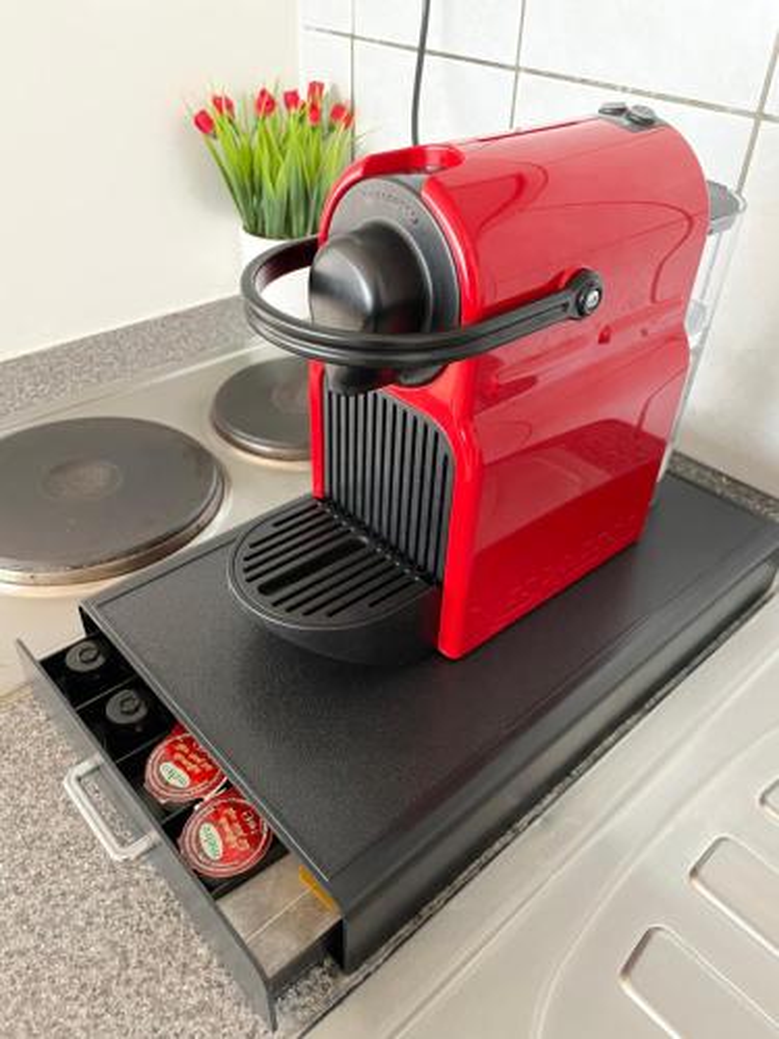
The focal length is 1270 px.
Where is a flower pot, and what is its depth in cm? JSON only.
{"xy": [281, 287], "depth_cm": 85.5}
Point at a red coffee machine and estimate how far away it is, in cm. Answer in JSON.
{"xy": [476, 383], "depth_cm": 50.6}
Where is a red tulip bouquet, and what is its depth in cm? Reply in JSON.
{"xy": [279, 156], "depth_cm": 86.1}
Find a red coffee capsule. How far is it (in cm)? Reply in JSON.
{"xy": [225, 836], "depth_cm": 53.1}
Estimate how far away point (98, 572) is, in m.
0.677
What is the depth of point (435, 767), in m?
0.540
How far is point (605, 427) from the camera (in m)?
0.581
